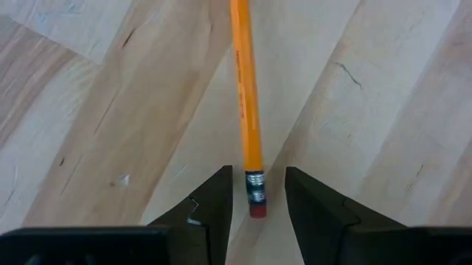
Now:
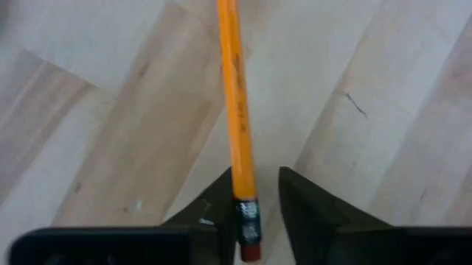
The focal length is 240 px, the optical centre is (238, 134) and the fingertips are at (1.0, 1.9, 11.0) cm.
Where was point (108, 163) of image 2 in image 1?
[94, 134]
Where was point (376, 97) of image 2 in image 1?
[372, 67]
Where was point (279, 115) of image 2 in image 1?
[272, 86]
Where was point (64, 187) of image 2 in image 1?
[48, 159]
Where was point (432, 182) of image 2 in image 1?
[430, 157]
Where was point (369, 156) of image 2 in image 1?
[365, 129]
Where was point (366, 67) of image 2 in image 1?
[362, 36]
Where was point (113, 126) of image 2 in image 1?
[98, 96]
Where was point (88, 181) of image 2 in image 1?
[73, 153]
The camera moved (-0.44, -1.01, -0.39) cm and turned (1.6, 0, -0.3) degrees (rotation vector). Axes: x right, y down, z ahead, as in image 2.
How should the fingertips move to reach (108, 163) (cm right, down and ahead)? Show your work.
Match in image 1: (94, 134)
Lens distortion: small
Corrected for the turn = (94, 134) rotated by (-1.6, 0, 0.3) degrees = (94, 140)
Disparity in y = 140 - 163 = -23 px
Pixels from centre = 140 - 134 = 6 px
Depth = (focal length * move down - pixels from centre * move ahead) / disparity = (240 * (-1.01) - 6 * (-0.39)) / (-23) = (-242.4 - (-2.34)) / (-23) = -240.06 / (-23) = 10.4 cm
Right of the camera = (x - centre x) * depth / focal length = (108 - 238) * 10.4 / 240 = -5.6 cm
Down from the camera = (y - centre y) * depth / focal length = (163 - 134) * 10.4 / 240 = 1.3 cm
From the fingertips = (right, down, depth) - fingertips = (-5.6, 1.3, 10.4) - (1.0, 1.9, 11.0) = (-6.6, -0.6, -0.6) cm
Is that point where the fingertips would close? no
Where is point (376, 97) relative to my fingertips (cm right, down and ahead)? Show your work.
Match in image 1: (372, 67)
Lens distortion: small
Corrected for the turn = (372, 67) rotated by (-1.6, 0, 0.3) degrees = (371, 75)
Disparity in y = 75 - 97 = -22 px
Pixels from centre = 75 - 134 = -59 px
Depth = (focal length * move down - pixels from centre * move ahead) / disparity = (240 * (-1.01) - (-59) * (-0.39)) / (-22) = (-242.4 - 23.01) / (-22) = -265.41 / (-22) = 12.1 cm
Right of the camera = (x - centre x) * depth / focal length = (376 - 238) * 12.1 / 240 = 7.0 cm
Down from the camera = (y - centre y) * depth / focal length = (97 - 134) * 12.1 / 240 = -1.9 cm
From the fingertips = (right, down, depth) - fingertips = (7.0, -1.9, 12.1) - (1.0, 1.9, 11.0) = (6.0, -3.8, 1.1) cm
Is that point where the fingertips would close? no
